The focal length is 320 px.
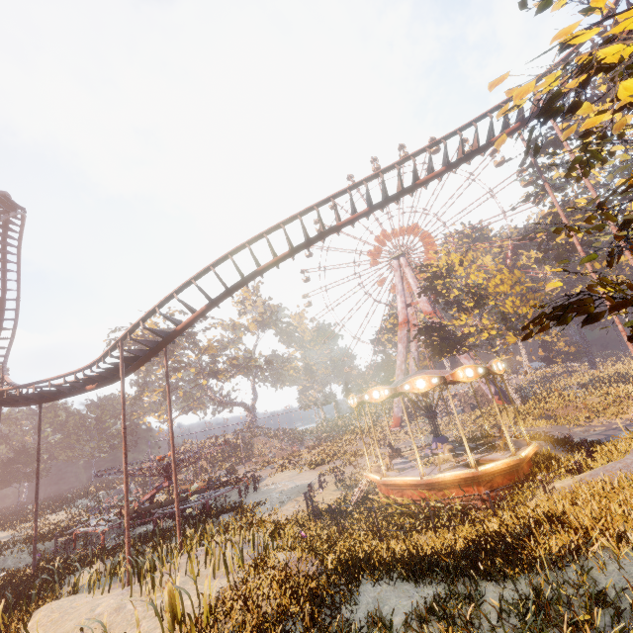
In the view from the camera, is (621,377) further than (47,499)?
No

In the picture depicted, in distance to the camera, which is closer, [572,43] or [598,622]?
[572,43]

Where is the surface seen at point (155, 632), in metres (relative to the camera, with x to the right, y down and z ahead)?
(-3.84, 7.55, 7.57)

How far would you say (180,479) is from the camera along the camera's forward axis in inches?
1806

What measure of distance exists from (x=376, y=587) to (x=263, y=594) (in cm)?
282

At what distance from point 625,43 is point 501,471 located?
1353cm

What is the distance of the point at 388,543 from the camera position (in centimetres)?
1093

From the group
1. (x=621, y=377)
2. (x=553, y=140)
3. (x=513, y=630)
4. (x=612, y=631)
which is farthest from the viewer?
(x=621, y=377)

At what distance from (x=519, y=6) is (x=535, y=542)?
9.24 metres

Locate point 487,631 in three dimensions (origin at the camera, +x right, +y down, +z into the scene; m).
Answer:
(2.42, 4.48, 4.50)

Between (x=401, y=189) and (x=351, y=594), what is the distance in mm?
15698

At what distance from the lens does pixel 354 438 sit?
42844 mm

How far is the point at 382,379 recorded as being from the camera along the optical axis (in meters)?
74.6

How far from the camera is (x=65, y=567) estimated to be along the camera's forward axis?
1566 centimetres

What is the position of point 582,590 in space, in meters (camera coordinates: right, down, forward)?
(4.07, 4.20, 4.85)

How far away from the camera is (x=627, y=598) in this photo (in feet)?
14.5

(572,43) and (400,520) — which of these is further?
(400,520)

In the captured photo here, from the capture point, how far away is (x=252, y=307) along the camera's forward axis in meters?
72.6

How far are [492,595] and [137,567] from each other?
37.8 feet

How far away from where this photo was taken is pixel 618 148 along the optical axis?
2820 mm

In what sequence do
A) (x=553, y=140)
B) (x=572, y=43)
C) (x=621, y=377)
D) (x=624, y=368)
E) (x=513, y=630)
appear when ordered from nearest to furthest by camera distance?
(x=572, y=43), (x=513, y=630), (x=553, y=140), (x=621, y=377), (x=624, y=368)

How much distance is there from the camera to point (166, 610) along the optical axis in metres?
7.20

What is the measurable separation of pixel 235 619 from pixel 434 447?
11352 millimetres
